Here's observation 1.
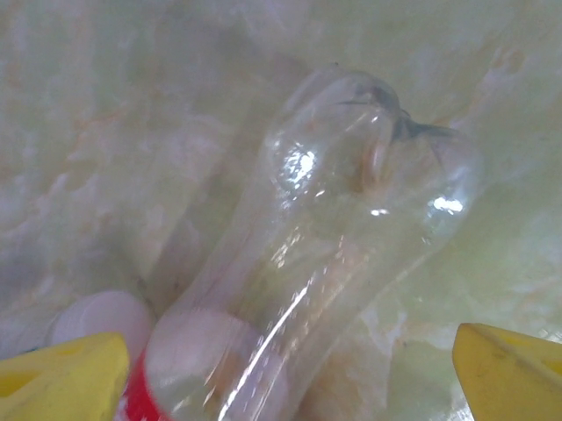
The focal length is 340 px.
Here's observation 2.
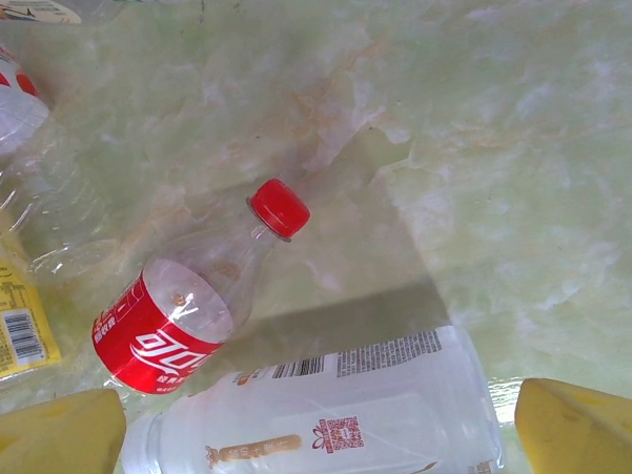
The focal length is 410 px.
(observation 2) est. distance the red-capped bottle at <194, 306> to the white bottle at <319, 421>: 85 millimeters.
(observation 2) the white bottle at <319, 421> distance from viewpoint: 188 millimeters.
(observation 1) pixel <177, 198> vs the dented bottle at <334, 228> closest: The dented bottle at <334, 228>.
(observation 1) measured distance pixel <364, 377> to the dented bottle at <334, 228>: 68 millimeters.
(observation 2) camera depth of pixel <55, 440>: 70 millimeters.
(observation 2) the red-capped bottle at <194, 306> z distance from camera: 211 millimeters.
